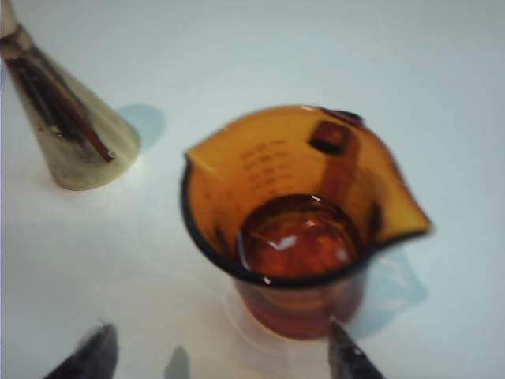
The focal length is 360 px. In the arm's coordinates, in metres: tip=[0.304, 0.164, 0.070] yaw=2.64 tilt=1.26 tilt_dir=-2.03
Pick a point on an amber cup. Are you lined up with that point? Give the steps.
Amber cup: at (278, 151)
Going straight down, the gripper lands at: (246, 369)
Gap right in the image: about 0.017 m
Gap up in the image: about 0.059 m
Image right, in the arm's axes = (cos(yaw), sin(yaw)) = (cos(2.64), sin(2.64)) = (-0.877, 0.481)
Image up, in the arm's axes = (-sin(yaw), cos(yaw)) = (-0.481, -0.877)
Move = gap right * image right + gap up * image up = 0.017 * (-0.877, 0.481) + 0.059 * (-0.481, -0.877) = (-0.043, -0.044) m
Goal = tip + move = (0.304, 0.164) + (-0.043, -0.044) = (0.261, 0.120) m
Length of the move = sqrt((-0.043)^2 + (-0.044)^2) = 0.062 m
Lined up (within 0.02 m)? 0.062 >= 0.02, so no
